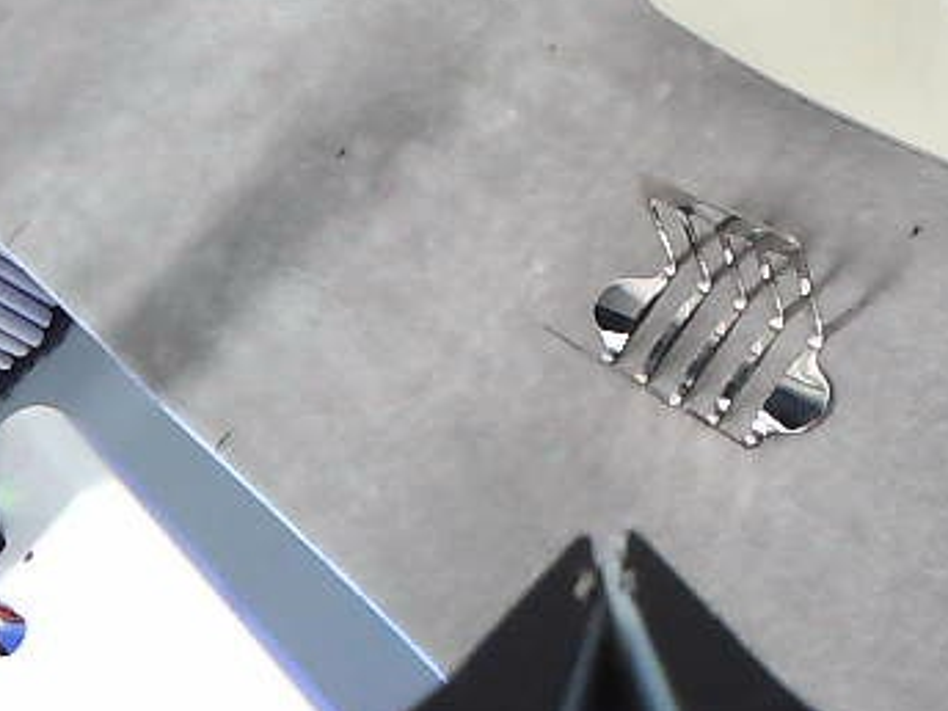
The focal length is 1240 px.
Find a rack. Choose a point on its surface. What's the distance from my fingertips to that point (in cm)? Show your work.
Where the fingertips would meet: at (618, 625), depth ~ 12.3 cm
Rack: at (717, 323), depth ~ 50.2 cm
Forward = object depth - fingertip depth = 50.2 - 12.3 = 37.9 cm
Right of the fingertips ~ 4.3 cm
Down from the fingertips ~ -3.1 cm
Distance = sqrt(forward**2 + right**2 + down**2) = sqrt(37.9**2 + 4.3**2 + (-3.1)**2) = 38.3 cm
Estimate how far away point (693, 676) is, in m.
0.10
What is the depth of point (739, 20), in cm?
49.4
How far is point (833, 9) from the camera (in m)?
0.43
